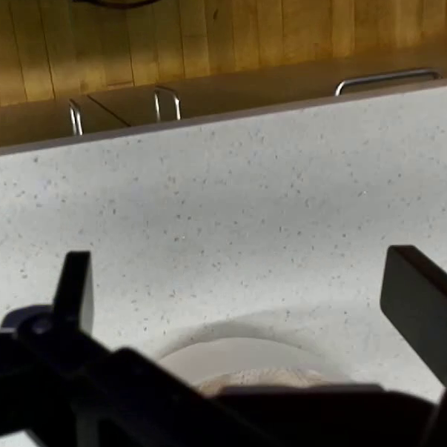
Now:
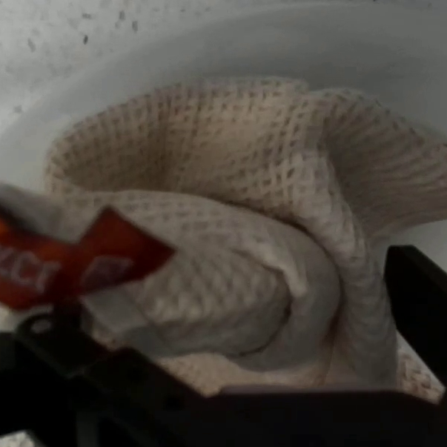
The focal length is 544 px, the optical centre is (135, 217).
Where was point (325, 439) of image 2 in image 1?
on the gripper
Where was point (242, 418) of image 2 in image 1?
on the gripper
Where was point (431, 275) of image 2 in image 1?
on the gripper
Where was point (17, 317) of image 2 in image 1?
on the gripper
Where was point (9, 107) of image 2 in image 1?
hidden
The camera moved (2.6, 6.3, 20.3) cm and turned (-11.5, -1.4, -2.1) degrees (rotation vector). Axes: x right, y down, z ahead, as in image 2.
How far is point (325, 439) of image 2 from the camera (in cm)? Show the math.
In image 1: it moves with the camera, so can't triangulate
Estimated depth ~ 8.5 cm
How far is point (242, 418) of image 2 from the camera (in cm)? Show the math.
In image 1: it moves with the camera, so can't triangulate
Estimated depth ~ 7.9 cm
